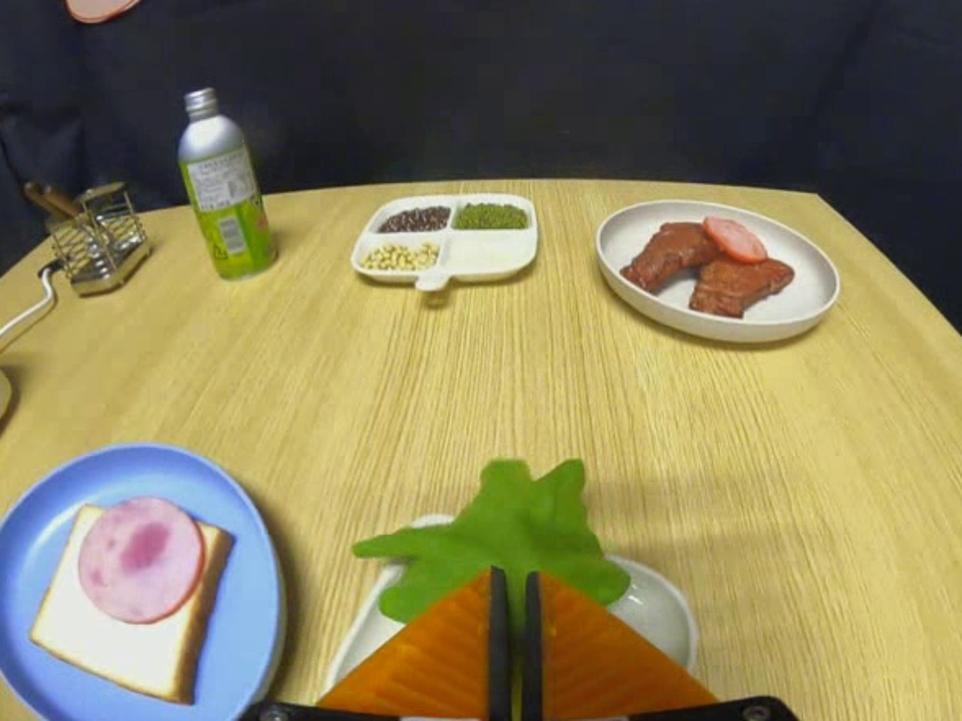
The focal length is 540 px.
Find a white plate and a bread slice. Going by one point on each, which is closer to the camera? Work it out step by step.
White plate: pixel (485, 254), depth ≈ 44.2 cm
Bread slice: pixel (136, 654), depth ≈ 15.5 cm
Compare the depths: 15.5 < 44.2
Answer: bread slice
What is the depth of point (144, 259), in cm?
49.8
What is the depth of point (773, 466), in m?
0.274
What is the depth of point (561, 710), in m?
0.078
